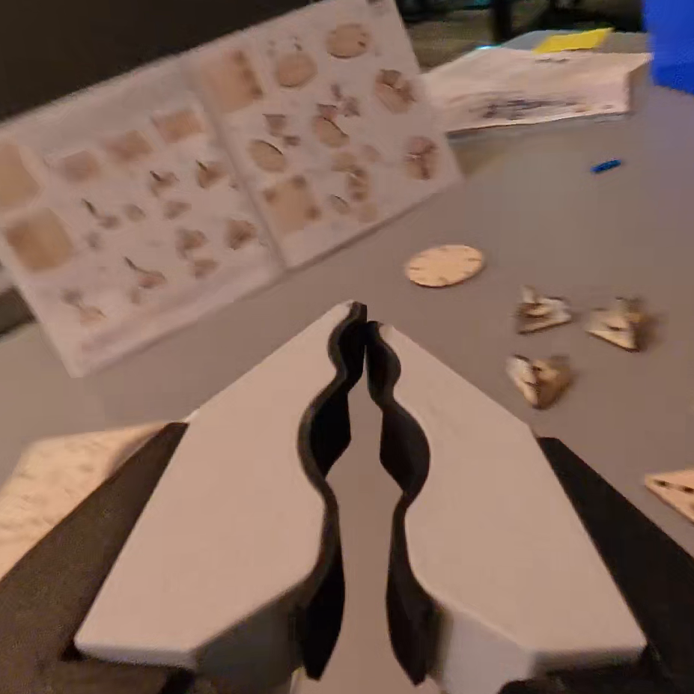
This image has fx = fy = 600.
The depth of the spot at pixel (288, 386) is 0.106 metres.
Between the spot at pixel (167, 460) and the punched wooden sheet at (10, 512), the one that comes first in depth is the spot at pixel (167, 460).
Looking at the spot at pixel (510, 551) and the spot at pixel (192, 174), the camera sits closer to the spot at pixel (510, 551).
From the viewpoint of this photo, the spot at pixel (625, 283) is 0.359 metres away.
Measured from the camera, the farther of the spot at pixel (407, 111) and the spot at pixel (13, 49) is the spot at pixel (407, 111).
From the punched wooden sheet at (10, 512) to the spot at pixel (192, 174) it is 0.259 metres.
